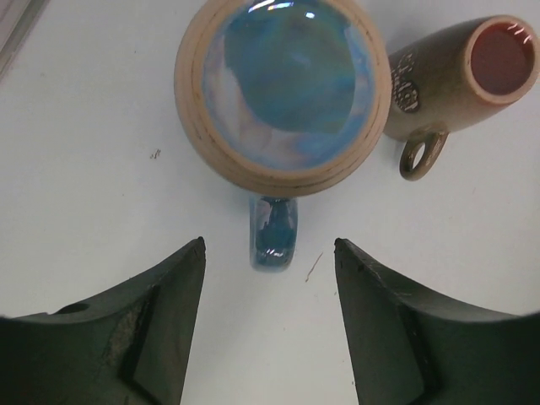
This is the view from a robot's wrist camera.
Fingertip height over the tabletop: 9 centimetres.
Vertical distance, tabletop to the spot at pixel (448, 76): 7 centimetres.
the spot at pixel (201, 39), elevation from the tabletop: 11 centimetres.
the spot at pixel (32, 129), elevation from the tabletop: 0 centimetres.
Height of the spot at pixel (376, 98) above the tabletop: 11 centimetres.
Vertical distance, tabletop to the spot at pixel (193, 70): 11 centimetres.
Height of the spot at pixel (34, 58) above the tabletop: 0 centimetres.
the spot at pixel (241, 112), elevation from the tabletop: 11 centimetres.
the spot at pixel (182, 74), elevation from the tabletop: 10 centimetres.
